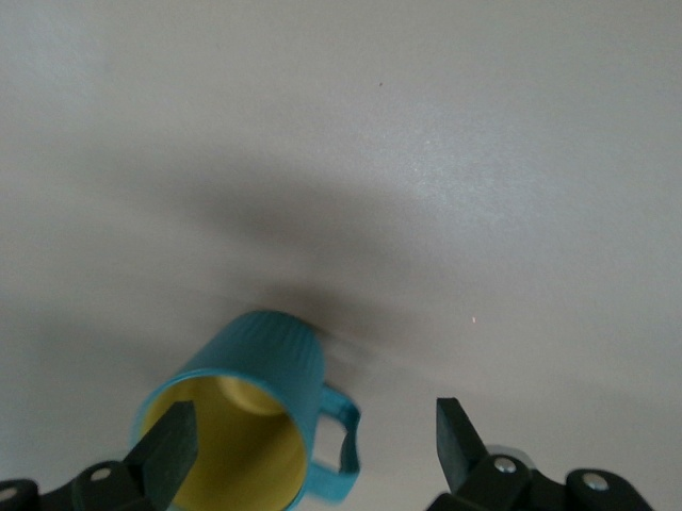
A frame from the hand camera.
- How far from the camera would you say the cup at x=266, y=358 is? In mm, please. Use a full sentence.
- Looking through the camera, the cup at x=266, y=358 is about 210 mm away.
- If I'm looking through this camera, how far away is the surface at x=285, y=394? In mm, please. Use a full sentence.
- The surface at x=285, y=394 sits 192 mm from the camera.
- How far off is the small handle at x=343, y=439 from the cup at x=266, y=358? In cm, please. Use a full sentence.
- In the real scene, the cup at x=266, y=358 and the small handle at x=343, y=439 are separated by 11.0 cm, point to point.
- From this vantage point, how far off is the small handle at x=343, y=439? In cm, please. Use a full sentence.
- The small handle at x=343, y=439 appears at a camera distance of 28.3 cm.
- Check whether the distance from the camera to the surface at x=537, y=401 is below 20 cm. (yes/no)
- No.
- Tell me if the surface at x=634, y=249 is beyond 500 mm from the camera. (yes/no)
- No.
